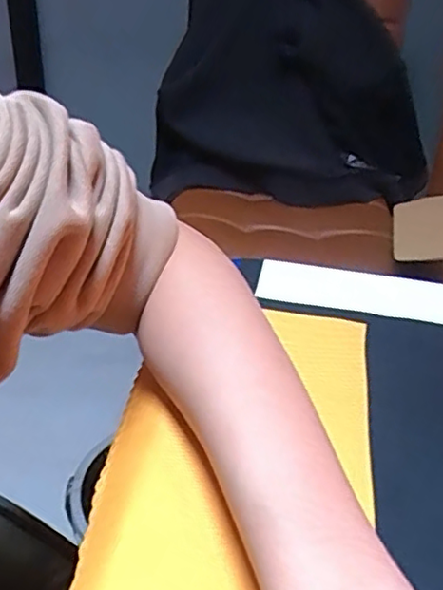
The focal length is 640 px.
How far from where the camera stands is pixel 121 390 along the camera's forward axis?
1383mm

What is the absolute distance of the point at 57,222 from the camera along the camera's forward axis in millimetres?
248

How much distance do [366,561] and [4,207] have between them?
0.591ft

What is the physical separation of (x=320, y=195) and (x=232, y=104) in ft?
0.827

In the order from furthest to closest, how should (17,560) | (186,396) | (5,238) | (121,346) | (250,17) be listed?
(121,346), (250,17), (17,560), (186,396), (5,238)

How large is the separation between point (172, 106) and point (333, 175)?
0.361m

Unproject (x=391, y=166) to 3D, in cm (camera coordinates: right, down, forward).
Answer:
(33.7, -25.6, 127.3)

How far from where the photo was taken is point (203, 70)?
4.244 ft

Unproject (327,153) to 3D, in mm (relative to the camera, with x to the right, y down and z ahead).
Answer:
(212, -284, 1278)

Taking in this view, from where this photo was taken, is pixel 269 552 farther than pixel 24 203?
No

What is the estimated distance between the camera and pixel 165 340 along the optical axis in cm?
29.3

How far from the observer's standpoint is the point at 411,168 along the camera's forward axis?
4.178 ft

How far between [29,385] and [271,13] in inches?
36.57

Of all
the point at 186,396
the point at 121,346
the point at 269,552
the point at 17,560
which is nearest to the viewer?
the point at 269,552

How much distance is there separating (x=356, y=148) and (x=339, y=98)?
0.116 metres

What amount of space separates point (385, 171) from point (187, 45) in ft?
1.564

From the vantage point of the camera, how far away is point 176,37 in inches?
52.82

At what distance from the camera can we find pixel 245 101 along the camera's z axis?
49.18 inches

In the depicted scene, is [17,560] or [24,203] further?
[17,560]

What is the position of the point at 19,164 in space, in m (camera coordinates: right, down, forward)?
(-0.081, -0.052, 0.252)

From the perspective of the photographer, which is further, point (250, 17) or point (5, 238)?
point (250, 17)

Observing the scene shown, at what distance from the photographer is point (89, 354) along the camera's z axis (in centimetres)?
143.8

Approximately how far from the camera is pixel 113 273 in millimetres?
290
